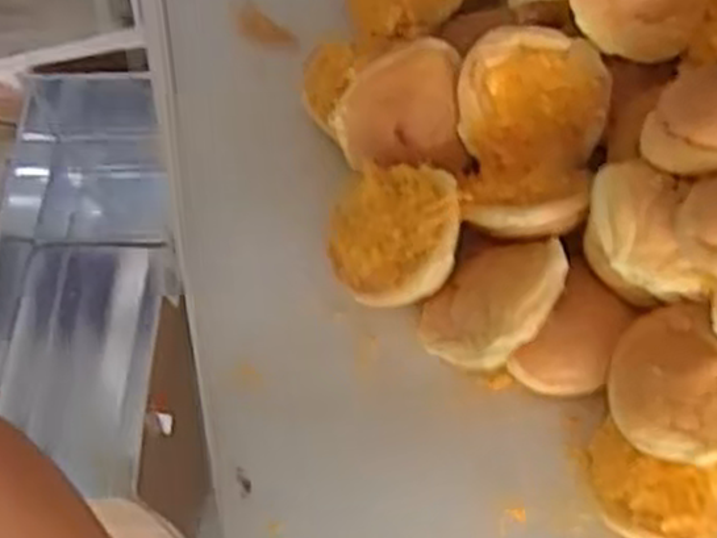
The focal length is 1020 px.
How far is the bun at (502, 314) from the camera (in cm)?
50.6
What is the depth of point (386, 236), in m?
0.508
